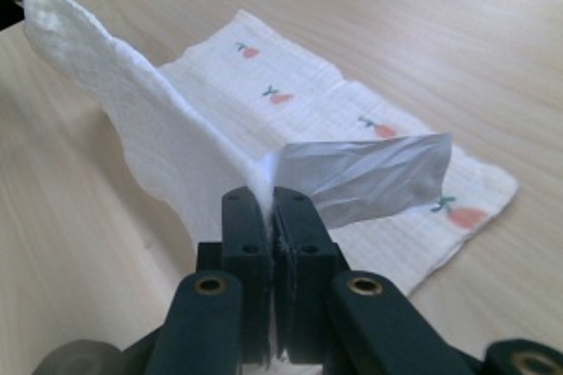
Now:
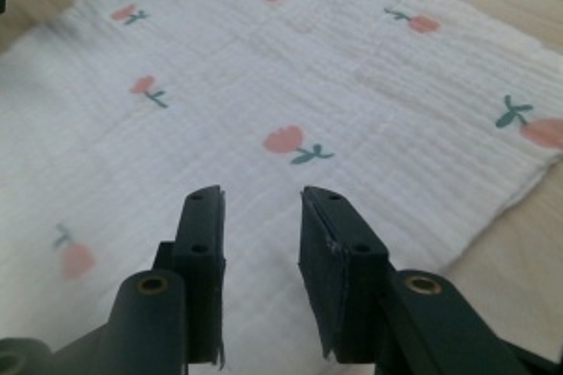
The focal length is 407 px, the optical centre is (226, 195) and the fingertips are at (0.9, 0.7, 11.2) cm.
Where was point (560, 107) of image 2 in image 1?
[472, 200]
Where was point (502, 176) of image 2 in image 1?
[432, 247]
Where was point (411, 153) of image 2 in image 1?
[373, 228]
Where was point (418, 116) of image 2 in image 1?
[379, 201]
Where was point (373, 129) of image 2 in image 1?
[347, 209]
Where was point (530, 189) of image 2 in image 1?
[450, 257]
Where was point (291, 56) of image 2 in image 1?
[289, 149]
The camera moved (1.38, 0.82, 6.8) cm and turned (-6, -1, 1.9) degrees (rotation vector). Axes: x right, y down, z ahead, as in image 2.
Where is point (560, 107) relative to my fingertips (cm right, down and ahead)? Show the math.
In image 1: (472, 200)
Lens distortion: small
Without the rotation = (472, 200) rotated by (6, 1, -1.9) degrees = (482, 149)
Shift in x = 482 - 560 = -78 px
Pixels from centre = 482 - 226 = 256 px
Depth = (focal length × move right - pixels from centre × move ahead) / shift = (407 × 1.38 - 256 × 6.8) / (-78) = (561.66 - 1740.8) / (-78) = -1179.14 / (-78) = 15.1 cm
Right of the camera = (x - centre x) × depth / focal length = (560 - 226) × 15.1 / 407 = 12.4 cm
Down from the camera = (y - centre y) × depth / focal length = (107 - 195) × 15.1 / 407 = -3.3 cm
Offset = (right, down, depth) - fingertips = (12.4, -3.3, 15.1) - (0.9, 0.7, 11.2) = (11.5, -4.0, 3.9) cm
Would the fingertips close on that exact spot? no
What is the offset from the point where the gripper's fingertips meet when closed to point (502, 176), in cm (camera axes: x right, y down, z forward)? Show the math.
In image 1: (432, 247)
Lens distortion: small
Without the rotation = (432, 247) rotated by (6, 1, -1.9) degrees = (440, 197)
Shift in x = 440 - 502 = -62 px
Pixels from centre = 440 - 226 = 214 px
Depth = (focal length × move right - pixels from centre × move ahead) / shift = (407 × 1.38 - 214 × 6.8) / (-62) = (561.66 - 1455.2) / (-62) = -893.54 / (-62) = 14.4 cm
Right of the camera = (x - centre x) × depth / focal length = (502 - 226) × 14.4 / 407 = 9.8 cm
Down from the camera = (y - centre y) × depth / focal length = (176 - 195) × 14.4 / 407 = -0.7 cm
Offset = (right, down, depth) - fingertips = (9.8, -0.7, 14.4) - (0.9, 0.7, 11.2) = (8.9, -1.4, 3.2) cm
Would the fingertips close on that exact spot? no
